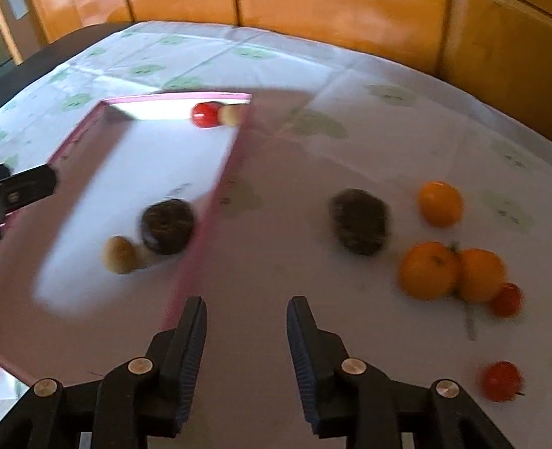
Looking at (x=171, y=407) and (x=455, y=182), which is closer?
(x=171, y=407)

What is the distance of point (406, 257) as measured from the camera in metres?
0.201

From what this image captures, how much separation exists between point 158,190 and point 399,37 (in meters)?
0.391

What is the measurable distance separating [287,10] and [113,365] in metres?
0.540

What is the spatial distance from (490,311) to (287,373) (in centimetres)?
15.5

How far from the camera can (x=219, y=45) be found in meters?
0.442

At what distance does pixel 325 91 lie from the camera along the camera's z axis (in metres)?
0.345

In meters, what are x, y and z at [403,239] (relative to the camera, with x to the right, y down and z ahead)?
(0.097, 0.011, 0.230)

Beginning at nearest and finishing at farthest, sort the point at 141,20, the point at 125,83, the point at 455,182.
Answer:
1. the point at 455,182
2. the point at 125,83
3. the point at 141,20

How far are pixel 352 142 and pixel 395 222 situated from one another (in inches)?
3.75

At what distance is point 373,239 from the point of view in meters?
0.206

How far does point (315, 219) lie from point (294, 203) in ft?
0.071

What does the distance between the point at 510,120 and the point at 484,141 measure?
94 millimetres

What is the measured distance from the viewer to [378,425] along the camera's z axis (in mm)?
55

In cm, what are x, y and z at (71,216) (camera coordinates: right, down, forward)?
(-18.3, -0.6, 24.4)

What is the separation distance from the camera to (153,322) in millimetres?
190

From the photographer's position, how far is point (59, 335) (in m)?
0.179

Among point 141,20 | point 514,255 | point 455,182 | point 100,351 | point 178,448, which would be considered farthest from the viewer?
point 141,20

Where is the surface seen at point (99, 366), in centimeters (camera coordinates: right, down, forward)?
(-11.2, 9.3, 16.9)

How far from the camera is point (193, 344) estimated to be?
8.9cm

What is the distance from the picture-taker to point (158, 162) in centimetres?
27.9

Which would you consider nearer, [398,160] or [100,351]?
[100,351]

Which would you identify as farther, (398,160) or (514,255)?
(398,160)
